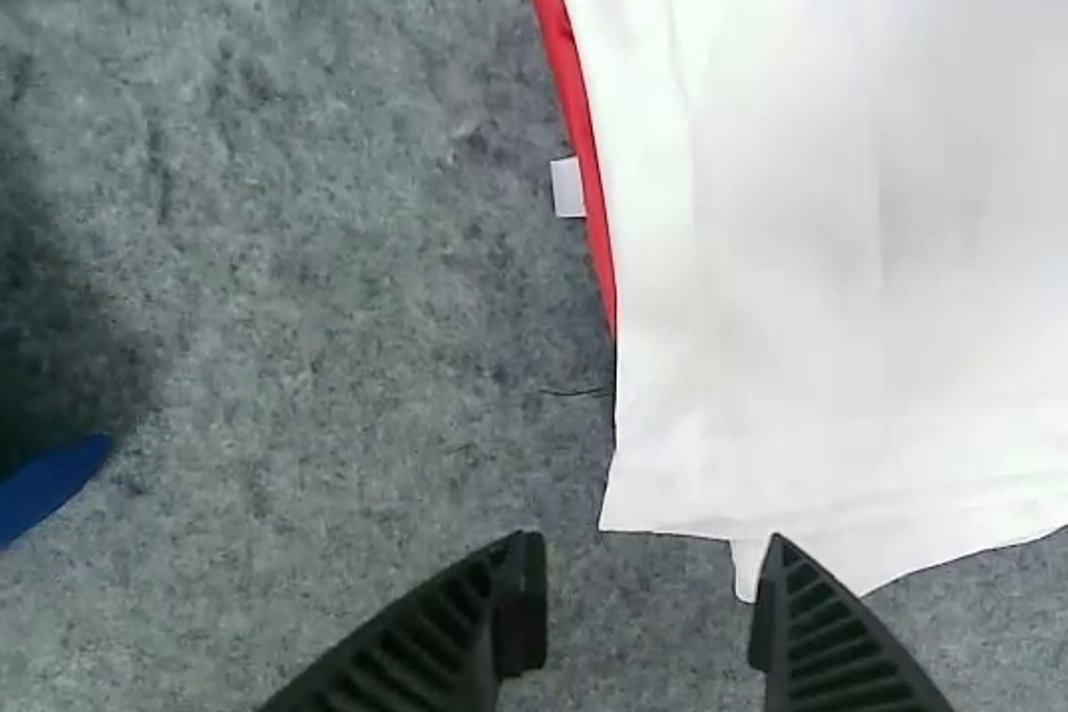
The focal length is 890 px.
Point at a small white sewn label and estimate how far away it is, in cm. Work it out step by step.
Pixel: (559, 168)
Edge pixels: (563, 160), (571, 217)
Size in the image = √((571 - 563)² + (217 - 160)²) = 58 px
Physical size ≈ 1.5 cm
Distance = focal length · physical size / size in the image = 890 · 1.5 / 58 = 23.0 cm
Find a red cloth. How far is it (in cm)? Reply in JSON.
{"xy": [549, 36], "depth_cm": 21.5}
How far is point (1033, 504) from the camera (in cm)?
20.8
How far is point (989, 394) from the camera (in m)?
0.196
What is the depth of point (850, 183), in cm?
17.5
